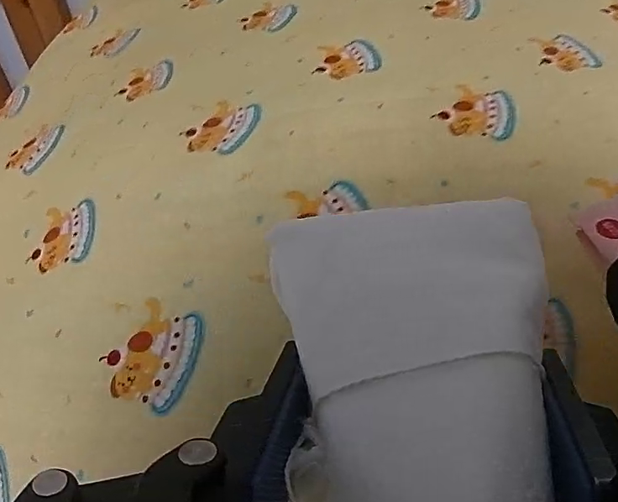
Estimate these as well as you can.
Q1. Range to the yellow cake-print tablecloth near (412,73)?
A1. 23.8 centimeters

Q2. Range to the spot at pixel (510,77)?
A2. 22.5 centimeters

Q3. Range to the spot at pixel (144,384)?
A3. 15.6 centimeters

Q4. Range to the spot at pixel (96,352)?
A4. 16.7 centimeters

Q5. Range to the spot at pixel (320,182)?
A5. 19.9 centimeters

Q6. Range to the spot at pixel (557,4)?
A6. 27.1 centimeters

